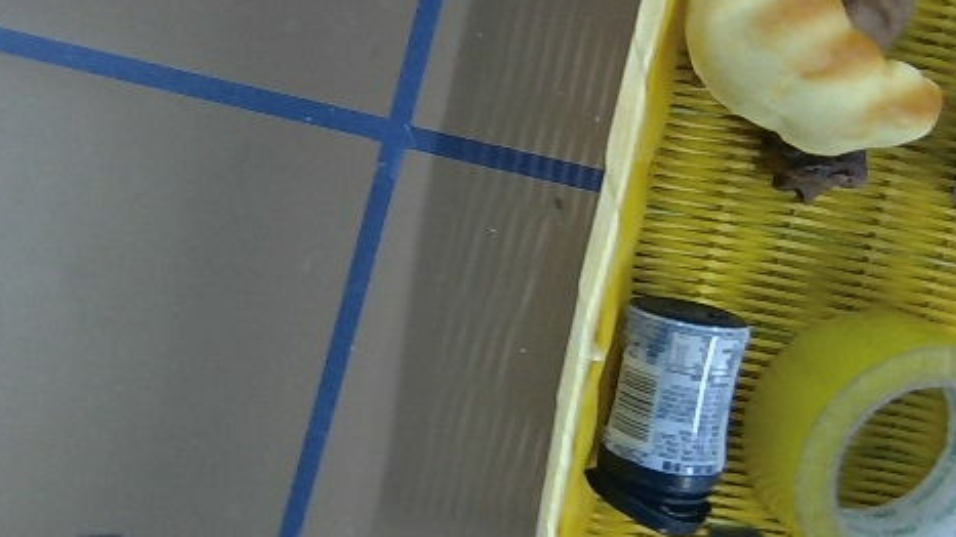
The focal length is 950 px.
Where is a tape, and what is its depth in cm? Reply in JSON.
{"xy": [803, 433], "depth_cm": 37.8}
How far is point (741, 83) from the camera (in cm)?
34.1
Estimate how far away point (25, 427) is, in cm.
42.8
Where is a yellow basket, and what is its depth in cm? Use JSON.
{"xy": [608, 331], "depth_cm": 37.1}
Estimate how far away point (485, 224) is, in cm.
40.9
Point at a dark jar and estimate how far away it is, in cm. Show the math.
Pixel: (669, 404)
Opposite edges: (642, 524), (697, 303)
Apparent size = √((697 − 642)² + (524 − 303)²) = 228 px
Real size ≈ 9.0 cm
Distance from the camera = focal length × real size / apparent size = 950 × 9.0 / 228 = 37.5 cm
